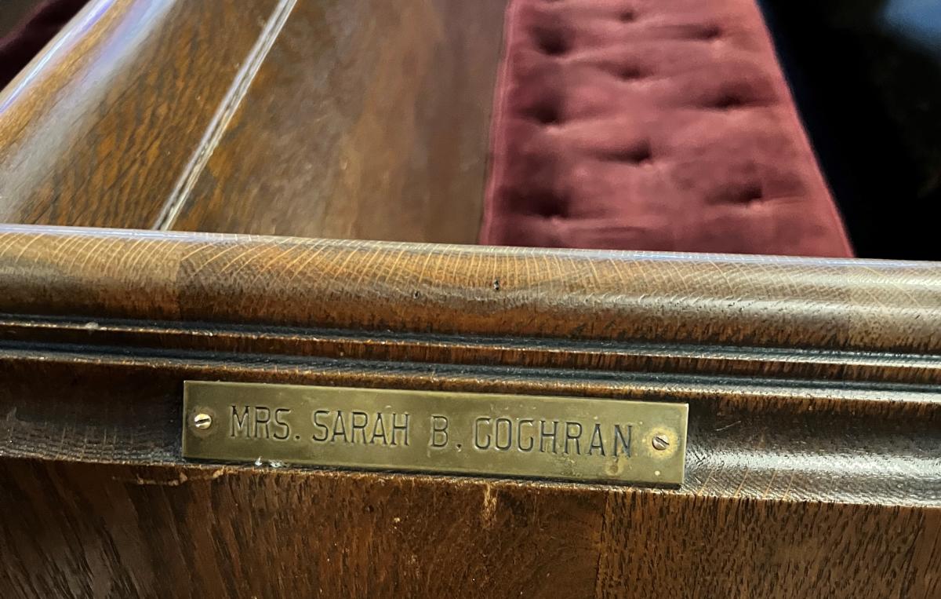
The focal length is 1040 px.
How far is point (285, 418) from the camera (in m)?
0.212
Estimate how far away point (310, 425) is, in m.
0.213
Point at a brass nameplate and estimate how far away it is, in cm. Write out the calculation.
Location: (434, 433)
Opposite edges: (187, 418), (683, 444)
Apparent size = sqrt((683 - 187)**2 + (444 - 418)**2) = 497 px
Physical size ~ 10.1 cm
Depth = focal length * physical size / apparent size = 1040 * 10.1 / 497 = 21.1 cm
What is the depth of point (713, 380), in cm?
20.3
